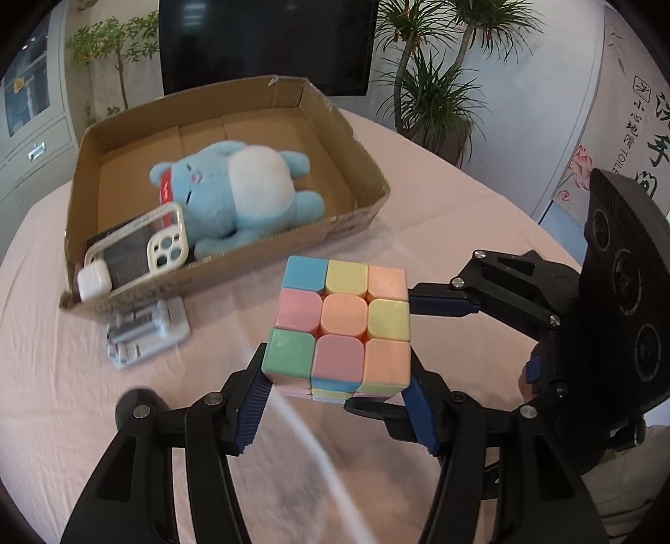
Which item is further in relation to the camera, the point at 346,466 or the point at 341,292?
the point at 346,466

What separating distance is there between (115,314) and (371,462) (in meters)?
0.295

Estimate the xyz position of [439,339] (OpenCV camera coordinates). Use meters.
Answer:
(0.118, 0.072, 0.260)

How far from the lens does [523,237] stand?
1.348 ft

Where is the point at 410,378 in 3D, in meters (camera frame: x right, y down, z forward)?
(0.030, 0.040, 0.090)

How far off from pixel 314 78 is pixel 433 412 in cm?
139.2

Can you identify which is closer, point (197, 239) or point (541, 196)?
point (197, 239)

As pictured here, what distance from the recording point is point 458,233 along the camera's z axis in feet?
1.289

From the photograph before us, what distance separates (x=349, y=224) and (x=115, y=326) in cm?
30.1

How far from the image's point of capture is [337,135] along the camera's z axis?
0.378 meters

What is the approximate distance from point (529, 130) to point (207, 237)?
169.0cm

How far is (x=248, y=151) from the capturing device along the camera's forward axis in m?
0.260

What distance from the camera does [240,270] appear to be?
0.279 m

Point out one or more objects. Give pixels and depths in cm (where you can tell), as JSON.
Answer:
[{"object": "grey phone stand", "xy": [147, 329], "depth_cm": 21.4}, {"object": "clear case", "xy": [137, 246]}, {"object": "open cardboard box", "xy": [333, 143], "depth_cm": 39.2}, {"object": "pastel puzzle cube", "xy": [338, 322], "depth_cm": 10.0}, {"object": "blue plush toy", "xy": [246, 188], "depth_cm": 24.7}]

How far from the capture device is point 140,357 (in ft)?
0.665

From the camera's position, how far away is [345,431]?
194 mm

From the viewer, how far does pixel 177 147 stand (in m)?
0.324

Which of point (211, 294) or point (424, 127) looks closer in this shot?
point (211, 294)
